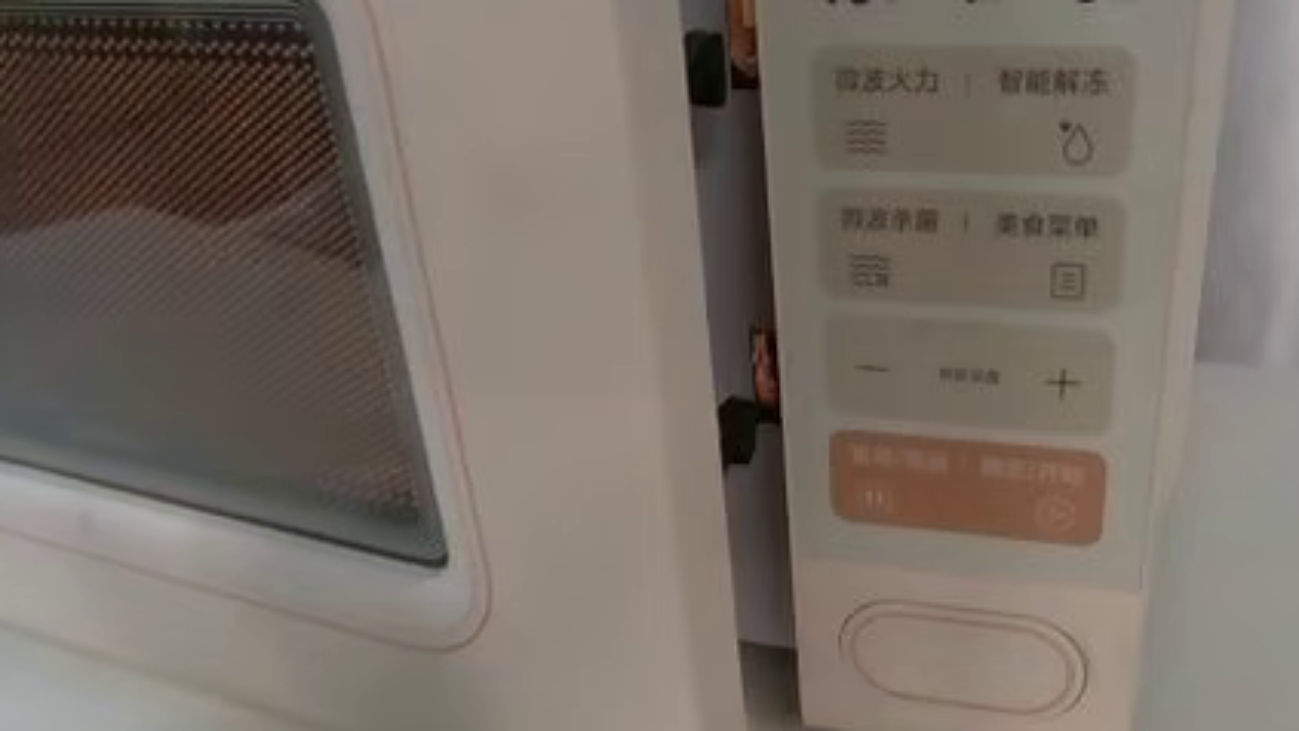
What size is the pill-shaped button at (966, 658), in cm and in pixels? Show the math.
Physical size ≈ 5.6 cm
Opposite edges: (842, 645), (1086, 672)
Apparent size = √((1086 − 842)² + (672 − 645)²) = 245 px
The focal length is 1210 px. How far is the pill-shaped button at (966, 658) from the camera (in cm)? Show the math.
Depth = focal length × physical size / apparent size = 1210 × 5.6 / 245 = 27.7 cm
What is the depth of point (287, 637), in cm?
29.4
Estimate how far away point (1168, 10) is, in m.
0.20
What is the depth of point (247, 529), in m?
0.29
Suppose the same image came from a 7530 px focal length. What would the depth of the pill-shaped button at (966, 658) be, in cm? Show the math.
Depth = focal length × physical size / apparent size = 7530 × 5.6 / 245 = 172.1 cm
